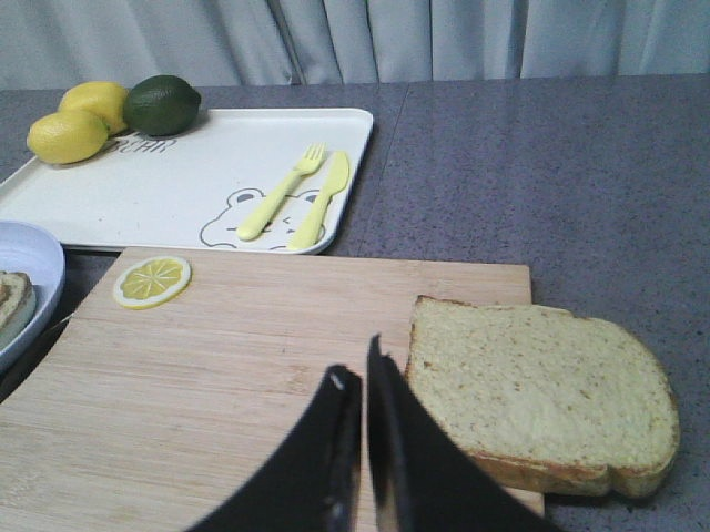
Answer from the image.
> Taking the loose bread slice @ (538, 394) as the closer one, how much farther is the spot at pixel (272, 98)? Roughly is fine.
About 430 millimeters further away.
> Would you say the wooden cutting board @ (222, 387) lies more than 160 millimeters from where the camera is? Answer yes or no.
yes
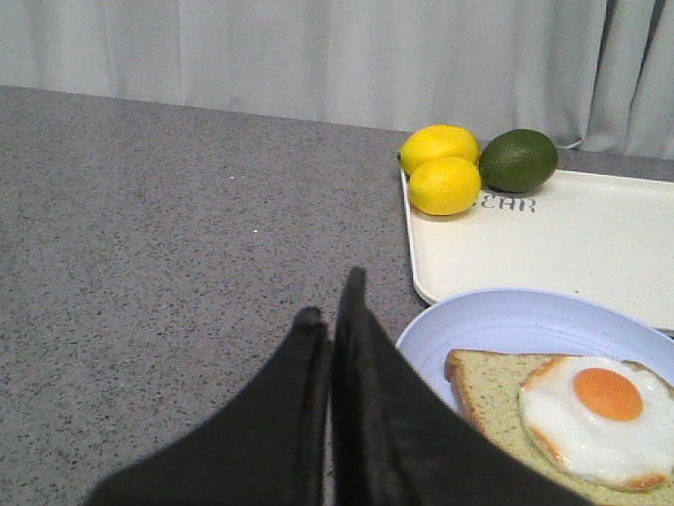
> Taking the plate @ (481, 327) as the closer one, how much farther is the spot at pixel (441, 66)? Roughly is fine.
About 280 millimeters further away.
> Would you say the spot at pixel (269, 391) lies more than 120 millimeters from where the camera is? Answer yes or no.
no
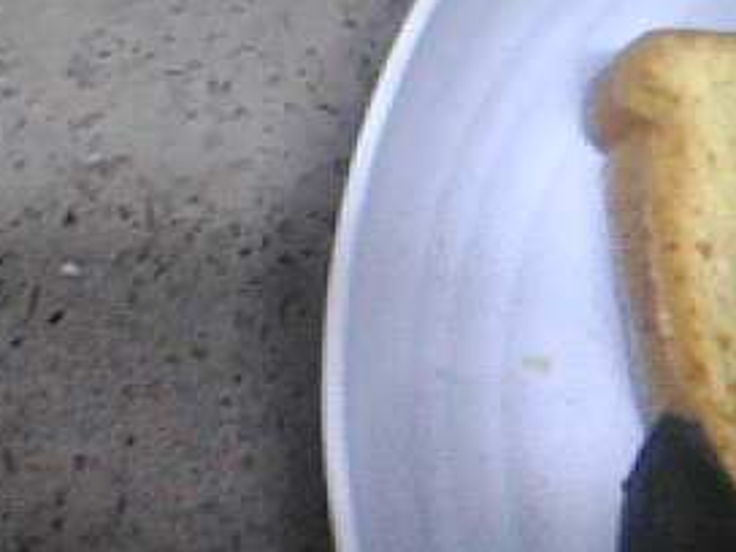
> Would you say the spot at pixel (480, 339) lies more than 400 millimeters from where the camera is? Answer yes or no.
no
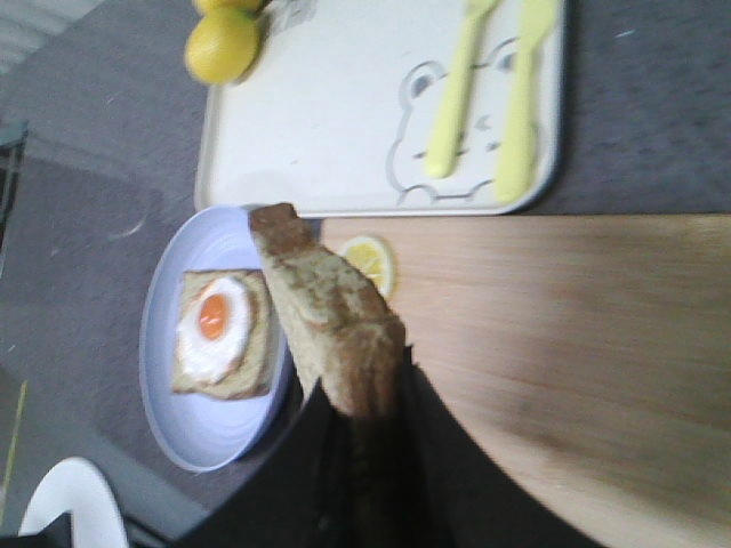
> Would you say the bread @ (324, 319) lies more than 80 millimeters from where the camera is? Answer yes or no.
yes
